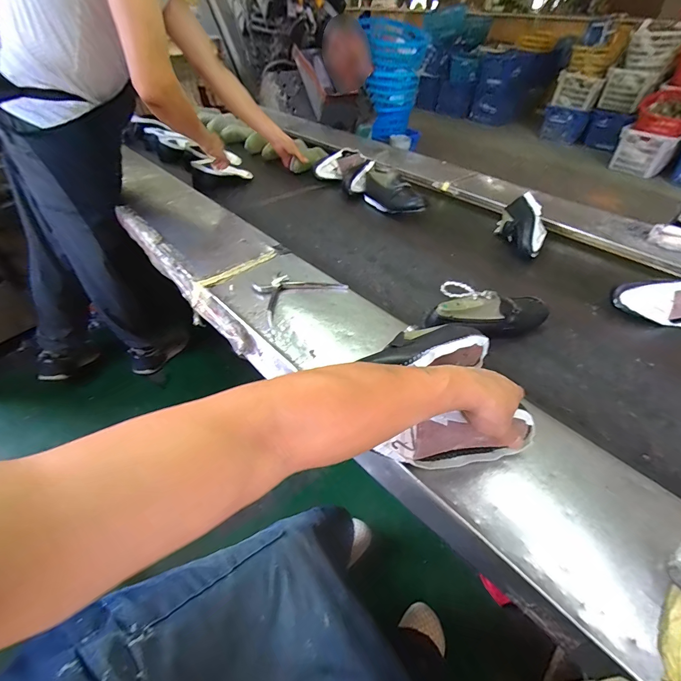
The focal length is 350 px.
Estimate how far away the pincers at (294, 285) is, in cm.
71.0
